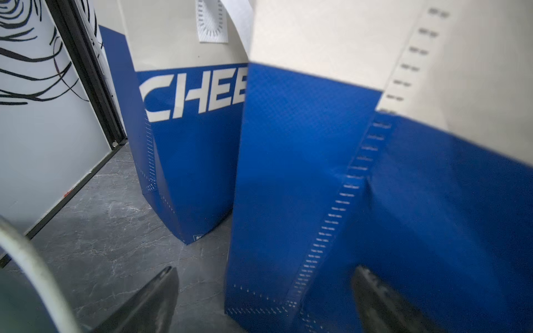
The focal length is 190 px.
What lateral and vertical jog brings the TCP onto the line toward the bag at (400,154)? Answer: 1.9 inches to the right; 2.4 inches up
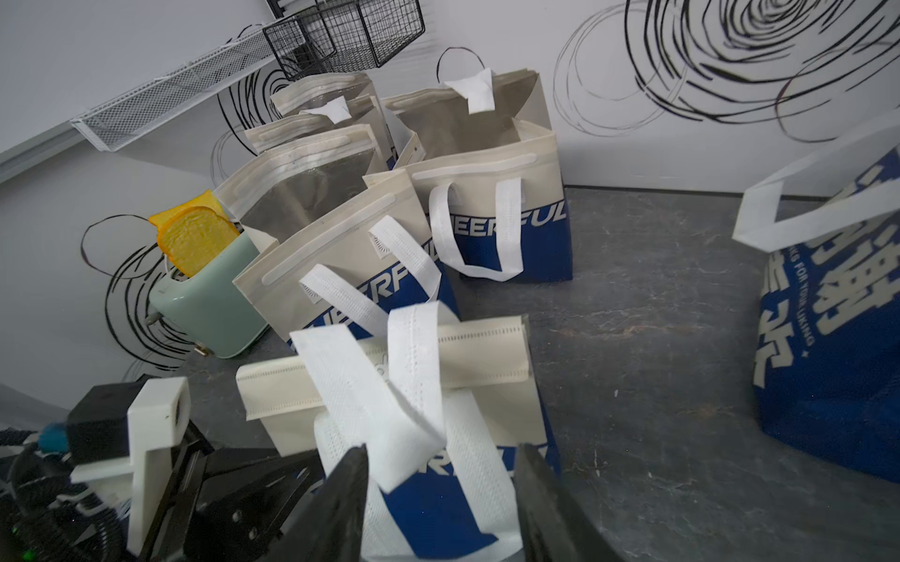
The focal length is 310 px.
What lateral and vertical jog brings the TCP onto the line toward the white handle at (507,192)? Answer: 2.6 inches to the right; 0.8 inches up
